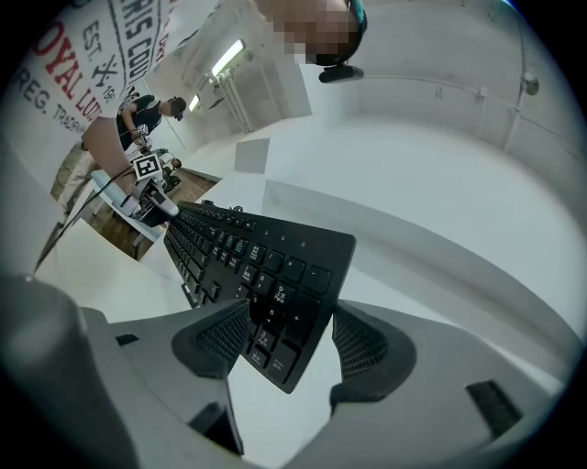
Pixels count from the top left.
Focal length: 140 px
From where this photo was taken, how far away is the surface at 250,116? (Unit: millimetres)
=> Around 2499 mm.
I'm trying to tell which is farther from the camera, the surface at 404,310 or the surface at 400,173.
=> The surface at 400,173.
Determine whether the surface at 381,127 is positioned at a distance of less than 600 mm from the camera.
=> No.
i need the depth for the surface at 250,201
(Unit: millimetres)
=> Around 729 mm.
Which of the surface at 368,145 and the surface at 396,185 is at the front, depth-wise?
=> The surface at 396,185.
